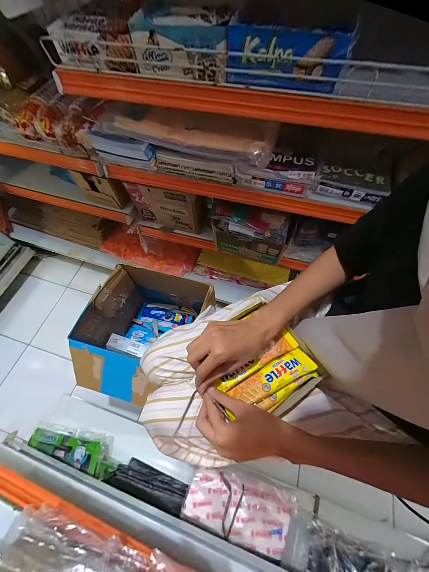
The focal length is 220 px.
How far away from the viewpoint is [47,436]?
657 millimetres

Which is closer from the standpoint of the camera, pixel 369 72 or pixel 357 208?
pixel 369 72

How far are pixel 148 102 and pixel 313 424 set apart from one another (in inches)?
25.86

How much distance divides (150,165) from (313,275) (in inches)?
19.28

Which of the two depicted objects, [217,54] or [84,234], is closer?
[217,54]

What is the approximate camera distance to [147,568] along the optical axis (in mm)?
308

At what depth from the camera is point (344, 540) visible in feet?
1.84

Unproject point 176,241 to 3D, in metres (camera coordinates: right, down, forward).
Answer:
(-0.141, -0.167, 0.815)

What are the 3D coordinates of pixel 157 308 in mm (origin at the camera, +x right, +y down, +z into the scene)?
(-252, 98, 961)

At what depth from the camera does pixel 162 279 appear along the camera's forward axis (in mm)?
729

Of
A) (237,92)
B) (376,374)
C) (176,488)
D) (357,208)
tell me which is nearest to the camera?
(376,374)

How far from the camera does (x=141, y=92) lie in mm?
417

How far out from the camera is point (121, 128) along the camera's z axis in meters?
0.50

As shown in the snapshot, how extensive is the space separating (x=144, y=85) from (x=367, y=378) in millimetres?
596

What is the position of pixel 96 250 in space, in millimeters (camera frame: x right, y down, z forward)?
(-550, -164, 1015)

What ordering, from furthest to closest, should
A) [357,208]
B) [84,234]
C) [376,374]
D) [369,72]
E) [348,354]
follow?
[84,234]
[357,208]
[369,72]
[348,354]
[376,374]

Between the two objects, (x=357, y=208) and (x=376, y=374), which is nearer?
(x=376, y=374)

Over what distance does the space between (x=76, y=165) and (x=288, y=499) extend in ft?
3.72

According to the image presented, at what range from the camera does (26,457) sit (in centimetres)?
56.1

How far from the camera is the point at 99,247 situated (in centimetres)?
102.7

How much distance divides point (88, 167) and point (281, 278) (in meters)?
0.79

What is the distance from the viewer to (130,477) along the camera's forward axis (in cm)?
62.3

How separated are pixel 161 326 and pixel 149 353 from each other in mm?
513
